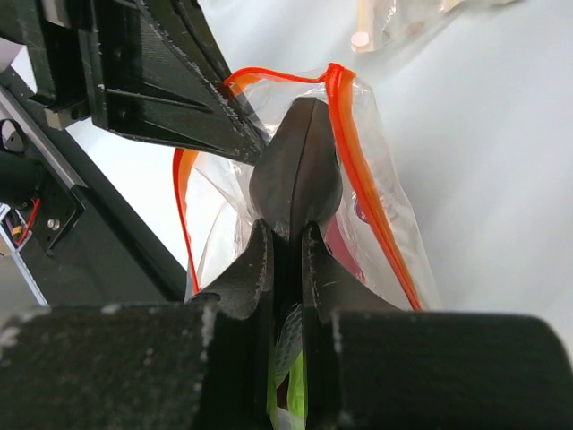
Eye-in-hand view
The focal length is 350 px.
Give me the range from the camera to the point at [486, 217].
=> 28.3 cm.
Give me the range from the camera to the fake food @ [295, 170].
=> 14.1 cm.
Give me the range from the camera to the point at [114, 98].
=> 17.1 cm.
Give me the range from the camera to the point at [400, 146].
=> 32.9 cm.
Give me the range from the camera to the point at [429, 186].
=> 30.9 cm.
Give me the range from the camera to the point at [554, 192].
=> 27.0 cm.
